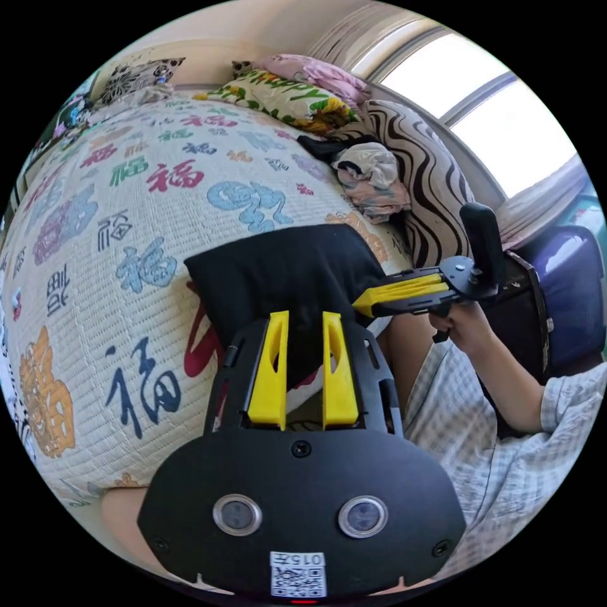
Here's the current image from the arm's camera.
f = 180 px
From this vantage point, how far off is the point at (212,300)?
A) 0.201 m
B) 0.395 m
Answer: A) 0.201 m
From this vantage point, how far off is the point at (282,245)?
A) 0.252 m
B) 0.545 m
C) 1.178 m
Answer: A) 0.252 m
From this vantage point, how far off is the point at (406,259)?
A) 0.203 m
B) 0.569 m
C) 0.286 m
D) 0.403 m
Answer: B) 0.569 m
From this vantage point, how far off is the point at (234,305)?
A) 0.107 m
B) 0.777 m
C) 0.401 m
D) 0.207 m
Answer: D) 0.207 m
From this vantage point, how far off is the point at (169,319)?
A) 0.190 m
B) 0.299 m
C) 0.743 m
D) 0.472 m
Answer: A) 0.190 m
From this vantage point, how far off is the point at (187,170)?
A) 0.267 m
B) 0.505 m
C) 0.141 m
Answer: A) 0.267 m
